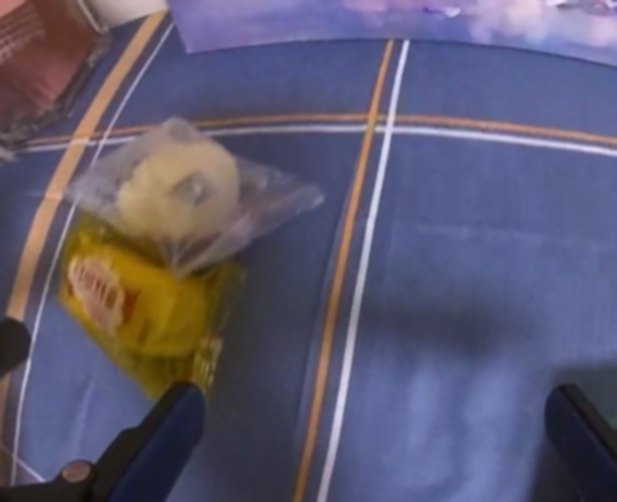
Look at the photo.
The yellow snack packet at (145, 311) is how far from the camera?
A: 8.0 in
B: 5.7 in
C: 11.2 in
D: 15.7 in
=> B: 5.7 in
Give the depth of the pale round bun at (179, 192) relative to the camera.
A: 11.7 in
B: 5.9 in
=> B: 5.9 in
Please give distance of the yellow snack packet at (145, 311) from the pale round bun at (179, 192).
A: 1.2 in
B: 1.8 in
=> B: 1.8 in
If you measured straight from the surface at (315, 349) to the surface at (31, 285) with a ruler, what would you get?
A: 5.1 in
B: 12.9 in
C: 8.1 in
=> C: 8.1 in
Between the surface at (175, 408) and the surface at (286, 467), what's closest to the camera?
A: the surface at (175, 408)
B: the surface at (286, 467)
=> A: the surface at (175, 408)
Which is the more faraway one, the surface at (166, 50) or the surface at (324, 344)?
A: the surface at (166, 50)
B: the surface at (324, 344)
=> A: the surface at (166, 50)
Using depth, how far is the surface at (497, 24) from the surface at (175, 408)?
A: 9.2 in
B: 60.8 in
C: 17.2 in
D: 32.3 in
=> A: 9.2 in
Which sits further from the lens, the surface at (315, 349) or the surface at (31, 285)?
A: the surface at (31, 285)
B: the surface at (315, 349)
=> A: the surface at (31, 285)
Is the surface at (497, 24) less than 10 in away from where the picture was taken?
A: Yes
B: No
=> A: Yes
